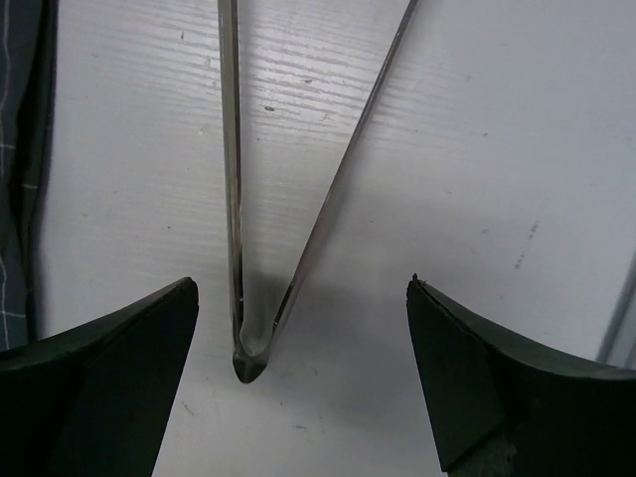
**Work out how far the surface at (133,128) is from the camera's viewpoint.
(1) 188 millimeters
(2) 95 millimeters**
1

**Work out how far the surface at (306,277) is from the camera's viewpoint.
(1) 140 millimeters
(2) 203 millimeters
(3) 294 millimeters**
2

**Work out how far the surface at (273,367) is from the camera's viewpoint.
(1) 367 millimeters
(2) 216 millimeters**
2

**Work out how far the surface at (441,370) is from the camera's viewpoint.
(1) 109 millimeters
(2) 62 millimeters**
1

